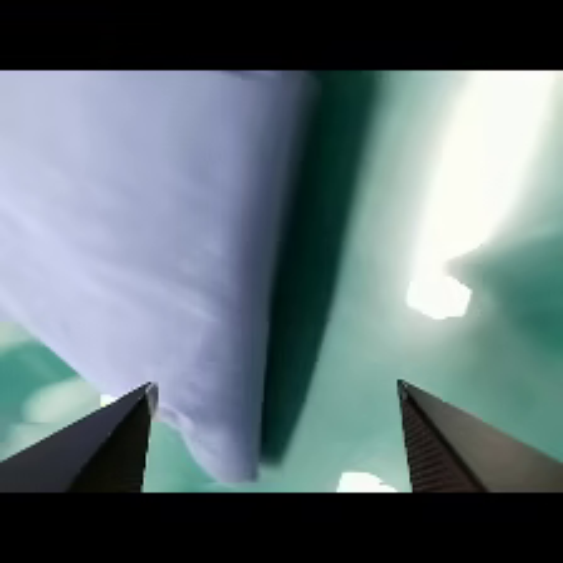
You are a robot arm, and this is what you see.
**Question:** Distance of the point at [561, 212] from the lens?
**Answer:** about 14.4 centimetres

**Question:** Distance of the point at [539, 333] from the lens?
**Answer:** about 15.8 centimetres

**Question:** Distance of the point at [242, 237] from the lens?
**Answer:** about 18.8 centimetres

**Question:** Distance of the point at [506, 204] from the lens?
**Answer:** about 15.3 centimetres

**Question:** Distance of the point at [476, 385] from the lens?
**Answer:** about 17.5 centimetres

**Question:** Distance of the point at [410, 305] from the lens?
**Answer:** about 18.1 centimetres

